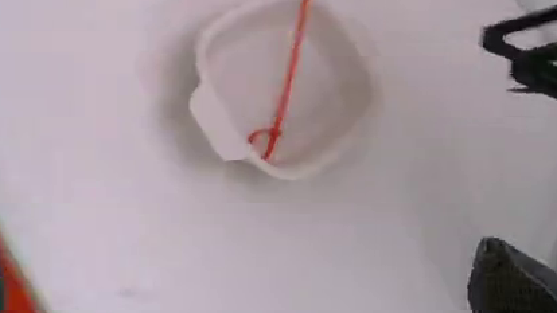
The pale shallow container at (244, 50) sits 388 millimeters from the gripper's fingertips.
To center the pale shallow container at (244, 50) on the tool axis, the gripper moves 7 millimeters right and 114 millimeters down.
